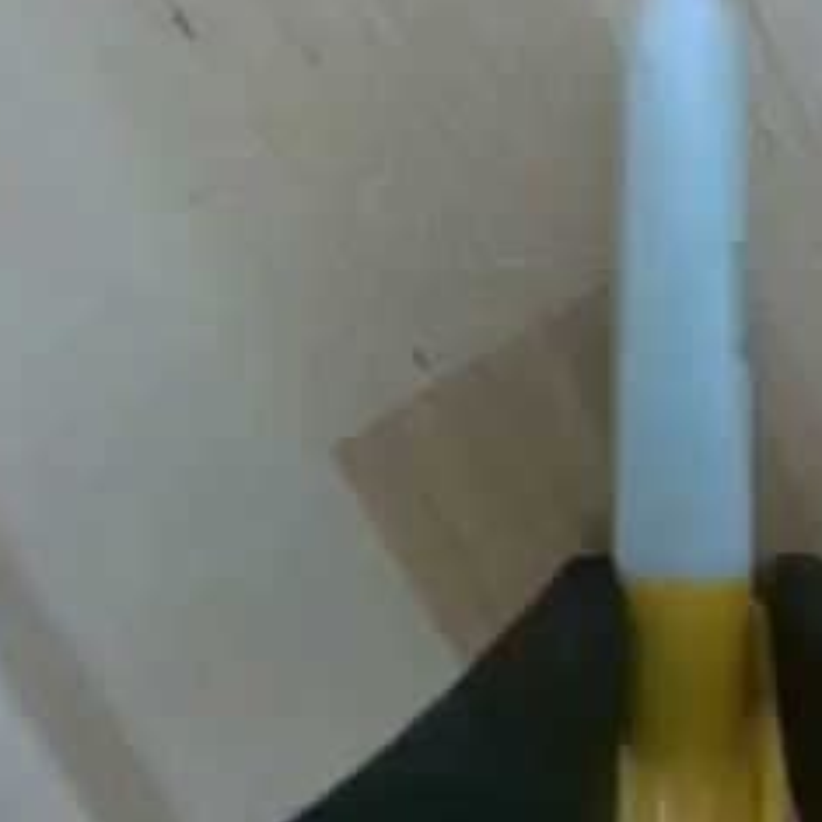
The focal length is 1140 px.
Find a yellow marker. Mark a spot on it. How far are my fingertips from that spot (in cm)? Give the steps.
Where the fingertips would meet: at (695, 593), depth ~ 10.9 cm
Yellow marker: at (701, 760), depth ~ 8.7 cm
Ahead = object depth - fingertip depth = 8.7 - 10.9 = -2.2 cm
Right of the fingertips ~ -0.2 cm
Down from the fingertips ~ 0.9 cm
Total distance = sqrt(ahead**2 + right**2 + down**2) = sqrt((-2.2)**2 + (-0.2)**2 + 0.9**2) = 2.4 cm
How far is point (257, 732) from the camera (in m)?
0.099
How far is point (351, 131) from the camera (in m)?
0.089
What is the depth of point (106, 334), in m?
0.093
